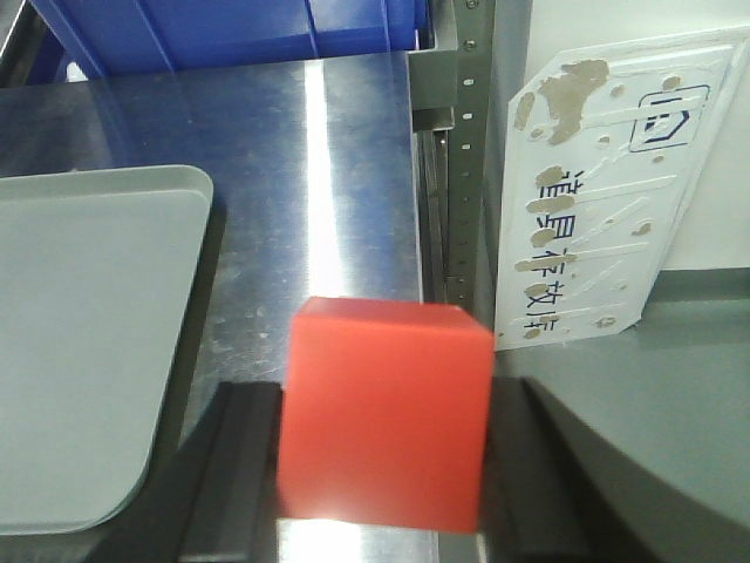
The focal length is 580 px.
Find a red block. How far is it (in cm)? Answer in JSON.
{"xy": [387, 401], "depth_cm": 9.1}
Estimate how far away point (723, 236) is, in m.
1.020
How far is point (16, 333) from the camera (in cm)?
34.7
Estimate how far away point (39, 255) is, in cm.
38.4
